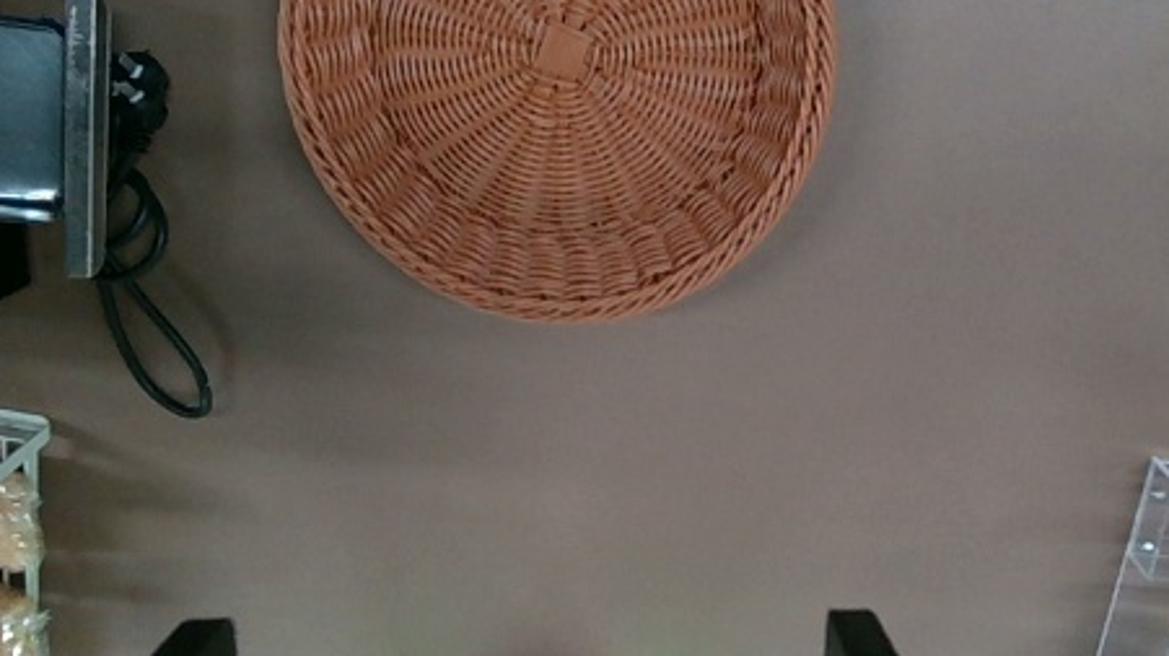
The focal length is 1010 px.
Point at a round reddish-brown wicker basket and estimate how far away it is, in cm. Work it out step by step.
Location: (558, 37)
Edges: (281, 38), (833, 38)
Size in the image = 833 - 281 = 552 px
True size ≈ 28.7 cm
Distance from the camera = focal length · true size / size in the image = 1010 · 28.7 / 552 = 52.5 cm
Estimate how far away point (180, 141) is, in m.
0.597
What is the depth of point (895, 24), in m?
0.576
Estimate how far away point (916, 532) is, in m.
0.691
